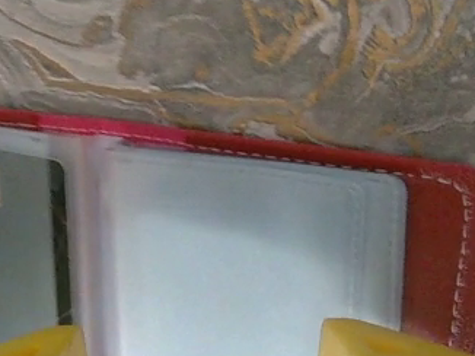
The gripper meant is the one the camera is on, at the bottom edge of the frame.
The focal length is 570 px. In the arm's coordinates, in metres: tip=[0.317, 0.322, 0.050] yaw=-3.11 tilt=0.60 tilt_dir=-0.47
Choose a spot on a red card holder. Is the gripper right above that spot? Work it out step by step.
Red card holder: pixel (449, 209)
Going straight down, the gripper lands at: (272, 284)
Offset right in the picture ≈ 0.033 m
Offset up in the picture ≈ 0.020 m
Picture right, in the arm's axes = (cos(yaw), sin(yaw)) = (cos(-3.11), sin(-3.11)) = (-1.000, -0.032)
Picture up, in the arm's axes = (-sin(yaw), cos(yaw)) = (0.032, -1.000)
Move = offset right × picture right + offset up × picture up = 0.033 × (-1.000, -0.032) + 0.020 × (0.032, -1.000) = (-0.032, -0.021) m
New position = tip + move = (0.317, 0.322) + (-0.032, -0.021) = (0.285, 0.301) m
Distance to move = √((-0.032)² + (-0.021)²) = 0.038 m
Lined up (within 0.02 m)? 0.038 ≥ 0.02, so no
